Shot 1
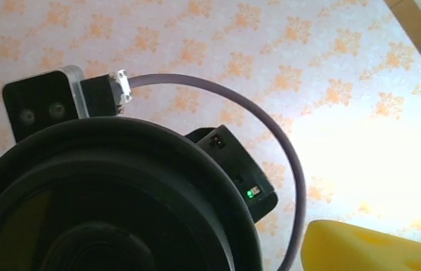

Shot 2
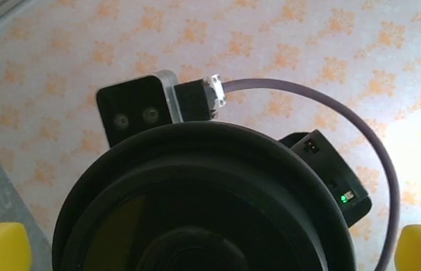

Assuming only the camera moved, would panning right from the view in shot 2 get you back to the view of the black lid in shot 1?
yes
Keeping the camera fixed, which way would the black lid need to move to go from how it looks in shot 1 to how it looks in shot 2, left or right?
right
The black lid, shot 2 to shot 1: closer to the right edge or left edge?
left edge
